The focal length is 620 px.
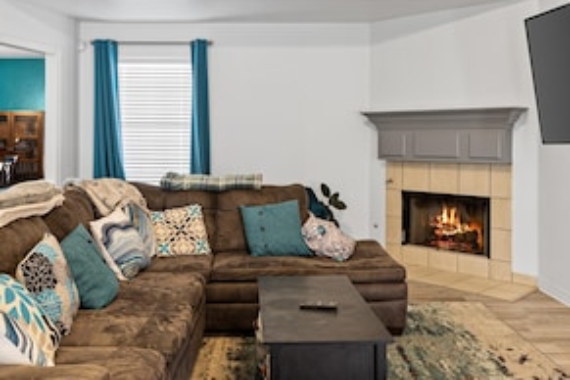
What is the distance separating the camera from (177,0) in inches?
189

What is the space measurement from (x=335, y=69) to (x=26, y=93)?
5.26m

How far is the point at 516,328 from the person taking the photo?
13.3 ft

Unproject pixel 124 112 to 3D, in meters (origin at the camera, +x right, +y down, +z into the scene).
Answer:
(-1.58, -0.77, 6.04)

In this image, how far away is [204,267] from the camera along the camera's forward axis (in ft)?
12.5

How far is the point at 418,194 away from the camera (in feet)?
19.6

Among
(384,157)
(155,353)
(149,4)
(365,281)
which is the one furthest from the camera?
(384,157)

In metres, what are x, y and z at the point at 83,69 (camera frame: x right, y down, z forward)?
(-1.97, -1.19, 5.97)

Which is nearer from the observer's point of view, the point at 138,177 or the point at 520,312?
the point at 520,312

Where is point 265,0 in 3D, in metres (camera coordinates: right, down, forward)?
(-0.16, -1.50, 4.82)

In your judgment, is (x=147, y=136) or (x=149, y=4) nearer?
(x=149, y=4)

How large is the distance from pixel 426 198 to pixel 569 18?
2.63 m

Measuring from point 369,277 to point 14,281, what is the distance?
2201 millimetres

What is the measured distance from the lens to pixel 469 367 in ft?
10.9

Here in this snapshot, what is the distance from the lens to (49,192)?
3.13 meters

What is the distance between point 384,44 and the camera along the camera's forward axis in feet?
19.3

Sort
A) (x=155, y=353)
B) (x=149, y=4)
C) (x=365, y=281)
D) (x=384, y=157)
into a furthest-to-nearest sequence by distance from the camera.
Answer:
(x=384, y=157) → (x=149, y=4) → (x=365, y=281) → (x=155, y=353)

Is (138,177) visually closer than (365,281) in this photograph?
No

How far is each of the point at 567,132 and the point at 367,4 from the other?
197 centimetres

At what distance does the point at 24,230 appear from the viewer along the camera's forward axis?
2733 millimetres

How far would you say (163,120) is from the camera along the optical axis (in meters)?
6.07

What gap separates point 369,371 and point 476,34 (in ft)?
12.1

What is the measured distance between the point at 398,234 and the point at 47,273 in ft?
13.1
